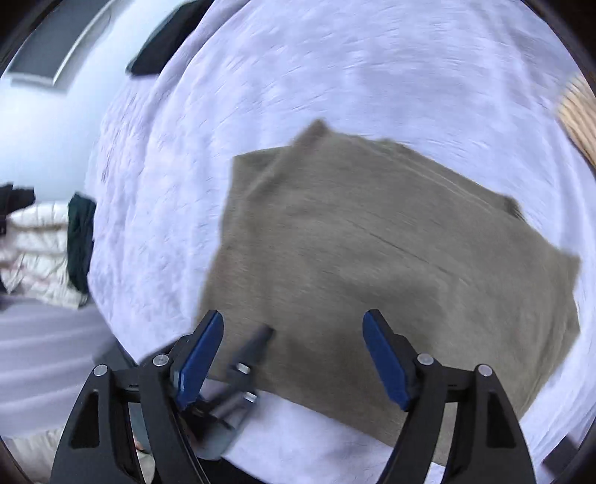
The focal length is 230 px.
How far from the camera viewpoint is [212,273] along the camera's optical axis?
273 mm

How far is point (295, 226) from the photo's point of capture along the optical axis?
0.808 ft

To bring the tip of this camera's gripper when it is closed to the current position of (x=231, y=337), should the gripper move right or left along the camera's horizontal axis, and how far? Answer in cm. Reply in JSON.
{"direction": "left", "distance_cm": 6.6}

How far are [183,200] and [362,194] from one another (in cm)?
26.2

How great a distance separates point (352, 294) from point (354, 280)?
0.044 ft

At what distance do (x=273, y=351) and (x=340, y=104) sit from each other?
11.45 inches

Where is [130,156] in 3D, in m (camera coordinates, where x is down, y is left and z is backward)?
(-0.223, 0.371, -0.395)

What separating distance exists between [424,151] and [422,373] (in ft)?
0.73

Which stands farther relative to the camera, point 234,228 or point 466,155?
point 234,228

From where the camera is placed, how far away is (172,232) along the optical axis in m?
0.33

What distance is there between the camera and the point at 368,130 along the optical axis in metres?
0.22

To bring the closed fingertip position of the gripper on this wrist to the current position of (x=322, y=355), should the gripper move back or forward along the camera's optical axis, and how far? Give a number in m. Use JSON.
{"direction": "forward", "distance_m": 0.072}

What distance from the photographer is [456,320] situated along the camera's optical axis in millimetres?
181

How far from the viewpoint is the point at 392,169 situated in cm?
20.9

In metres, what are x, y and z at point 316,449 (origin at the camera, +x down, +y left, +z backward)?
(0.248, -0.030, -0.211)

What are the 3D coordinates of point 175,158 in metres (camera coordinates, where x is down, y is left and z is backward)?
(-0.163, 0.201, -0.332)

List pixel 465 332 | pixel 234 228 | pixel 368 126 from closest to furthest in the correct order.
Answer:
pixel 465 332 < pixel 368 126 < pixel 234 228

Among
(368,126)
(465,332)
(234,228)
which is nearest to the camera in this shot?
(465,332)

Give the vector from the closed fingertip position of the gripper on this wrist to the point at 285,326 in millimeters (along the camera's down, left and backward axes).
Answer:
(36, 8, -92)

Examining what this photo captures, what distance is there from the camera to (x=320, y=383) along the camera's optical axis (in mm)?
197

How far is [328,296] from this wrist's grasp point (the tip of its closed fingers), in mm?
86

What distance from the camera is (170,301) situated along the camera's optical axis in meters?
0.33

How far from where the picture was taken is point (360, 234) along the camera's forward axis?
223 mm

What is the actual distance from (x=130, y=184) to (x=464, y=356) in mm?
642

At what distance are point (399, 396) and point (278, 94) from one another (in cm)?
34.1

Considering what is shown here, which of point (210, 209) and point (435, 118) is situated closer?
point (435, 118)
